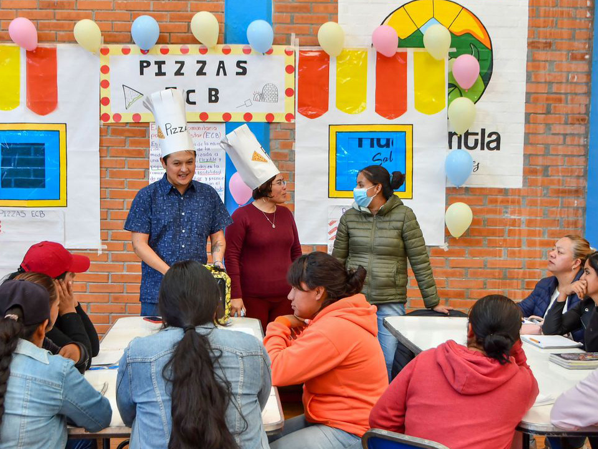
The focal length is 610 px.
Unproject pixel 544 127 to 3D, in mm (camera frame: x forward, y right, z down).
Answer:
(4112, 1649, -650)

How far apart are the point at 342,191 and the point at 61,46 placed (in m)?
2.07

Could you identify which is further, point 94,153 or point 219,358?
point 94,153

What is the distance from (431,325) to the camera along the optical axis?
2.89 meters

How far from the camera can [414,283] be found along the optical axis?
413cm

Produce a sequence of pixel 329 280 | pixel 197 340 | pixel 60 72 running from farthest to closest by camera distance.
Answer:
pixel 60 72 > pixel 329 280 > pixel 197 340

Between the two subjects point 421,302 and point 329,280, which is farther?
point 421,302

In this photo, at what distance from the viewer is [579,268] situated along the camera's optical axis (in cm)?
299

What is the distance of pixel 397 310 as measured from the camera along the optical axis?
346 cm

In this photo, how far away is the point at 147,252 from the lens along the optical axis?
9.60 ft

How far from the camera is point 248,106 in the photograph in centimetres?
399

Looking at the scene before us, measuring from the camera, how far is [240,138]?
3401 millimetres

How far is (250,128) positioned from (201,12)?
787 millimetres

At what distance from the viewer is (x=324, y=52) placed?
401cm

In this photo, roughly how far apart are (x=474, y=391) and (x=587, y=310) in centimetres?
128

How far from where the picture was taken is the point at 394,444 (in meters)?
1.57

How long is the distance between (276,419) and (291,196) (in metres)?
2.46

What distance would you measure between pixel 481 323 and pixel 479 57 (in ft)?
9.27

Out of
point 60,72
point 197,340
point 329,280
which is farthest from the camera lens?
point 60,72

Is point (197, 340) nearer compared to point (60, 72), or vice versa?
point (197, 340)

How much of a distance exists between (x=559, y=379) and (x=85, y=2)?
3518 mm

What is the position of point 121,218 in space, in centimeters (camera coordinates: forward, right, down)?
(403, -118, -4)

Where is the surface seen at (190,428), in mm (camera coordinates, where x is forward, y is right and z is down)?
(1395, -249, 470)
